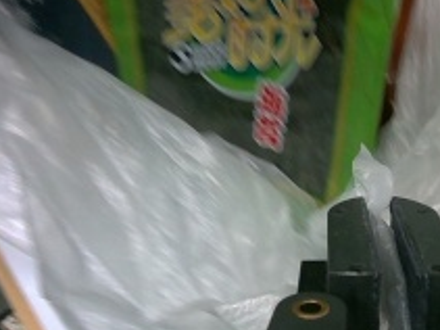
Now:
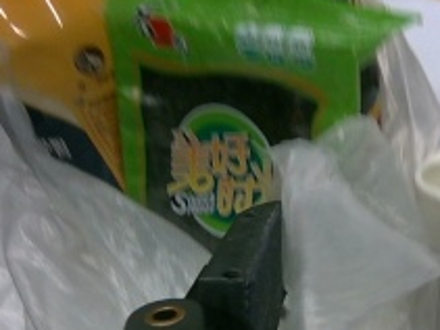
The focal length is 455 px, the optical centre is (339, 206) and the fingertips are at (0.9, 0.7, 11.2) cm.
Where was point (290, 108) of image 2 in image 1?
out of view
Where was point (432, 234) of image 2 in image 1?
out of view
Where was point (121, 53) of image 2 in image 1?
out of view
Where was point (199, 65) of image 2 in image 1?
out of view
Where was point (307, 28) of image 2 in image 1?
out of view
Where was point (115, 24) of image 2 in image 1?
out of view
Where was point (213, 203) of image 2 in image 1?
[224, 54]
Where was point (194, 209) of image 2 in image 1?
[201, 65]
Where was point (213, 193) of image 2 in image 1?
[222, 40]
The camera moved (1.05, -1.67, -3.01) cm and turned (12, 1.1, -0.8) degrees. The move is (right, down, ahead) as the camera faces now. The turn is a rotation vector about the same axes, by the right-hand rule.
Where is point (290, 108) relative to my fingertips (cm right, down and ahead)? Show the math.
Same point in image 1: out of view, so can't triangulate
Estimated depth ≈ 14.5 cm
Right of the camera = (x - centre x) * depth / focal length = (290 - 339) * 14.5 / 455 = -1.6 cm
Down from the camera = (y - centre y) * depth / focal length = (108 - 206) * 14.5 / 455 = -3.1 cm
From the fingertips = (right, down, depth) - fingertips = (-1.6, -3.1, 14.5) - (0.9, 0.7, 11.2) = (-2.5, -3.8, 3.3) cm
Would the fingertips close on that exact spot? no
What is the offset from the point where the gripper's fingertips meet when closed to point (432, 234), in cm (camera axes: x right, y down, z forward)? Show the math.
Same point in image 1: out of view, so can't triangulate
Estimated depth ≈ 14.3 cm
Right of the camera = (x - centre x) * depth / focal length = (432 - 339) * 14.3 / 455 = 2.9 cm
Down from the camera = (y - centre y) * depth / focal length = (234 - 206) * 14.3 / 455 = 0.9 cm
From the fingertips = (right, down, depth) - fingertips = (2.9, 0.9, 14.3) - (0.9, 0.7, 11.2) = (2.0, 0.2, 3.1) cm
Would the fingertips close on that exact spot? no
